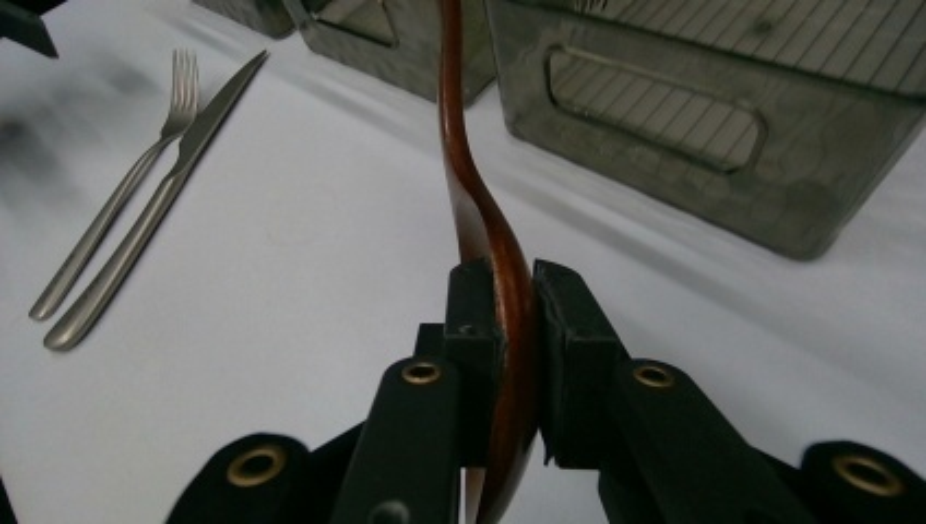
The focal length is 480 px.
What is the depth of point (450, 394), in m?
0.064
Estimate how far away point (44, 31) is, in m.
0.292
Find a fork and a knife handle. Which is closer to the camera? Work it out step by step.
Fork: at (184, 90), depth ≈ 32.7 cm
Knife handle: at (68, 332), depth ≈ 23.1 cm
Comparison: 23.1 < 32.7
Closer to the camera: knife handle
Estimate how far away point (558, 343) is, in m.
0.074
